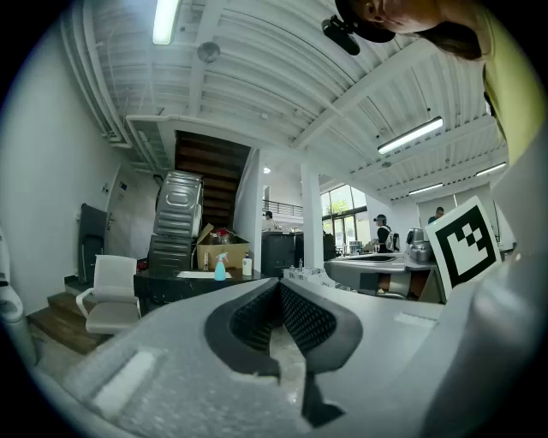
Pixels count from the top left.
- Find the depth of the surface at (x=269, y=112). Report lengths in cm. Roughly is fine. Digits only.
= 156
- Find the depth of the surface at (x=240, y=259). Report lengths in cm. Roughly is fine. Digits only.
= 136
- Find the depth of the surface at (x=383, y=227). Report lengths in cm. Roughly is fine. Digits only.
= 224
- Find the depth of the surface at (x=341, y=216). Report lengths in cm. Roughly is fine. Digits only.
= 705
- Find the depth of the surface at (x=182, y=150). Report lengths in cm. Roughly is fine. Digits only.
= 178
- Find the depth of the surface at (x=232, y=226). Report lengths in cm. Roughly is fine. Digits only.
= 331
